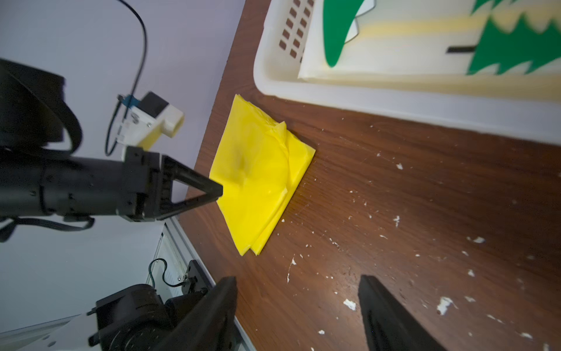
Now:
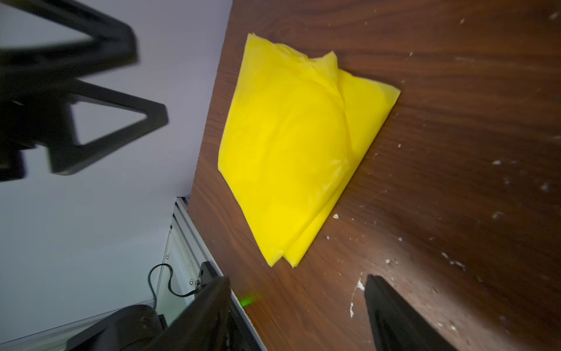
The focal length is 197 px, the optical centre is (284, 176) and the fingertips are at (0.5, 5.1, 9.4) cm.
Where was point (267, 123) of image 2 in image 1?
[244, 158]
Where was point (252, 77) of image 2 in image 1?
[236, 124]
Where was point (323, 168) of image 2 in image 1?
[275, 191]
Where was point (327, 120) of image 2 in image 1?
[278, 162]
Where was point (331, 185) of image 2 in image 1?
[279, 201]
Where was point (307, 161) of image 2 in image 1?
[267, 185]
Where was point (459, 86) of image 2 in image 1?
[340, 151]
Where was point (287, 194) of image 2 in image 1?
[254, 206]
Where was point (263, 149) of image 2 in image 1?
[241, 175]
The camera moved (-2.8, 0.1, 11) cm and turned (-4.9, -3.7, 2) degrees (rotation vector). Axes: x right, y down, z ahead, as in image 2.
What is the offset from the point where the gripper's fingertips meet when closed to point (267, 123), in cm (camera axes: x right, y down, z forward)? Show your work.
Match in image 1: (244, 158)
Lens distortion: small, but non-square pixels can throw off triangulation
Depth by eye ≈ 23.1 cm
Right of the camera ≈ -2.0 cm
Down from the camera ≈ -5.7 cm
Offset = (right, down, depth) − fingertips = (-2.0, -5.7, 23.1) − (0.5, 5.1, 9.4) = (-2.5, -10.8, 13.7) cm
Between the fingers? no
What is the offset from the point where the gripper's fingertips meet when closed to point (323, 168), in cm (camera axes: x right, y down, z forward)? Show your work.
Match in image 1: (275, 191)
Lens distortion: small
With the camera's turn undone = (275, 191) rotated by (4.9, 3.7, -2) degrees = (288, 174)
Disparity in x = 288 − 323 = -35 px
Pixels from centre = 288 − 284 = 4 px
Depth = (focal length × move right − pixels from centre × move ahead) / disparity = (197 × (-2.8) − 4 × 11) / (-35) = (-551.6 − 44) / (-35) = -595.6 / (-35) = 17.0 cm
Right of the camera = (x − centre x) × depth / focal length = (323 − 284) × 17.0 / 197 = 3.4 cm
Down from the camera = (y − centre y) × depth / focal length = (168 − 176) × 17.0 / 197 = -0.7 cm
Offset = (right, down, depth) − fingertips = (3.4, -0.7, 17.0) − (0.5, 5.1, 9.4) = (2.9, -5.8, 7.6) cm
Between the fingers? no
